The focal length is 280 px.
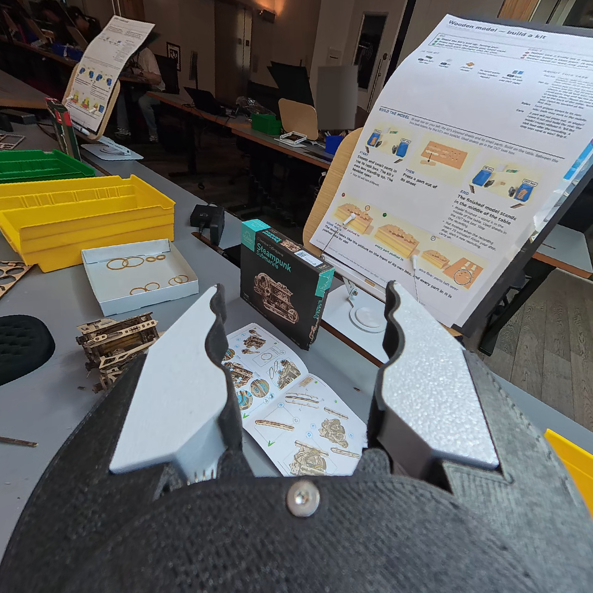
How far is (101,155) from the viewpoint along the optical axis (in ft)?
3.902

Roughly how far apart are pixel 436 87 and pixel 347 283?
0.349 meters

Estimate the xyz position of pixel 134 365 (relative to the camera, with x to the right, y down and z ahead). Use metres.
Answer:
(-0.049, 0.021, 0.085)

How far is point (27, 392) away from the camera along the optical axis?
0.380 m

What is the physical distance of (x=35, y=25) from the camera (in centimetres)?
412.7

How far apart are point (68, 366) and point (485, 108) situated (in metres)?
0.686

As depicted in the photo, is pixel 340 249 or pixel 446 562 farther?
pixel 340 249

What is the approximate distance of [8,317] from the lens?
0.446 meters

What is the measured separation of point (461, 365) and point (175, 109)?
3869 millimetres

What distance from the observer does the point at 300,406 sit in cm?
41.0

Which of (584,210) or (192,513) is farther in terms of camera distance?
(584,210)

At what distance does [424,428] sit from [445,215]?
0.410 m

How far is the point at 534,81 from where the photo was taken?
1.149 ft

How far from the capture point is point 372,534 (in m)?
0.044

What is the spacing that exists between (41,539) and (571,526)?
0.094 metres

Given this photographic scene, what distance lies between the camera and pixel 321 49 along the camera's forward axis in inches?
178.58

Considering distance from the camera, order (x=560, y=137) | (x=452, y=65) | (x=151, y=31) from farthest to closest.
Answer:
(x=151, y=31) > (x=452, y=65) > (x=560, y=137)

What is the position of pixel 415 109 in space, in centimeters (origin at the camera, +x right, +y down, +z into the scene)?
(17.8, -27.7, 41.4)

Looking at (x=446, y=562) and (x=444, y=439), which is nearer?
(x=446, y=562)

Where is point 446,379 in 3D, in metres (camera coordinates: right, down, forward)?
(0.043, 0.024, 0.076)

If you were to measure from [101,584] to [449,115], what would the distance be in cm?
52.0

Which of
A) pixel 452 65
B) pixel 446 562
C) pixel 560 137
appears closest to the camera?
pixel 446 562

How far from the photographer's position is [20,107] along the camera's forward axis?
4.652 ft
